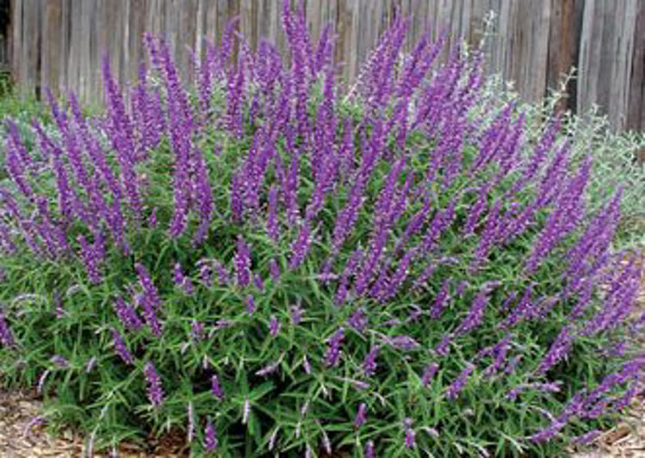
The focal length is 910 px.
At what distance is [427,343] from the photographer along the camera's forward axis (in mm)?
3373

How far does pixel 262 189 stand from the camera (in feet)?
11.6

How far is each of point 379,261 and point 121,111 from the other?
114 centimetres

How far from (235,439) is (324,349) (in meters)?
0.56

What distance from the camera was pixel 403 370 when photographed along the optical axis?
3.30m

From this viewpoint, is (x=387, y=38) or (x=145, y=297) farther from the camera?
(x=387, y=38)

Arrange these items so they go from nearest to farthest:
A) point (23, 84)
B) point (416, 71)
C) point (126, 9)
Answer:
point (416, 71), point (126, 9), point (23, 84)

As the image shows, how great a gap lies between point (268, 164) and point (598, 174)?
276 cm

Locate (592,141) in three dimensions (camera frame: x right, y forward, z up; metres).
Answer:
(1.98, 6.69, 0.64)

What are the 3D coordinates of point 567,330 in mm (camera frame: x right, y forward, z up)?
(931, 3471, -385)

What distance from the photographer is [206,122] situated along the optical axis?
378 cm

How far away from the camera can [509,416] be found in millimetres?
3254

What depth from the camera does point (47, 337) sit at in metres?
3.57

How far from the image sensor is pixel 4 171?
6391mm

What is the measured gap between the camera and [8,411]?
3668 mm

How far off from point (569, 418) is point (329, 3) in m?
6.47

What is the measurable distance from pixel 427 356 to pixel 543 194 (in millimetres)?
801

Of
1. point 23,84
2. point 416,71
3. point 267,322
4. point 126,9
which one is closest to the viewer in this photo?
point 267,322

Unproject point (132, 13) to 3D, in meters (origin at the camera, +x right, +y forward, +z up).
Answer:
(-2.30, 11.02, 2.61)

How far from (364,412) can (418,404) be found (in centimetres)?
20

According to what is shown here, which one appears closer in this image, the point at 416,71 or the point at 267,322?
the point at 267,322

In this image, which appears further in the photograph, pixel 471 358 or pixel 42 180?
pixel 42 180

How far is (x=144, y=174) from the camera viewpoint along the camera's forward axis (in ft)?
11.8
